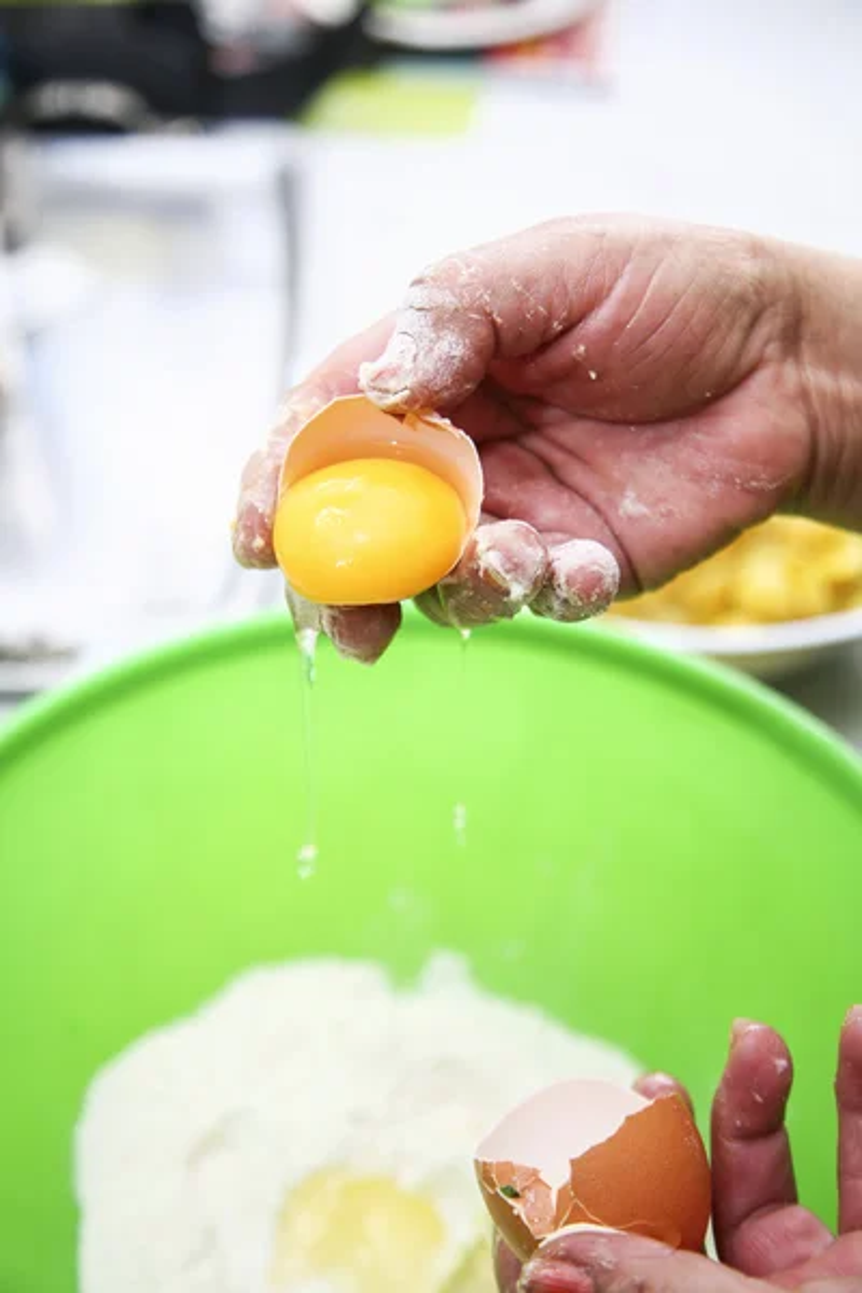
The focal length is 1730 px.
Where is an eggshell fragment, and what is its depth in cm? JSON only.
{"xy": [595, 1166], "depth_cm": 33.5}
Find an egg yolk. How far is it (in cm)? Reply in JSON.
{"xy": [369, 533], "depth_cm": 35.0}
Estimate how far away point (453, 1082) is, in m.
0.447
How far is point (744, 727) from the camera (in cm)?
44.2
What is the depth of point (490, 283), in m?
0.372
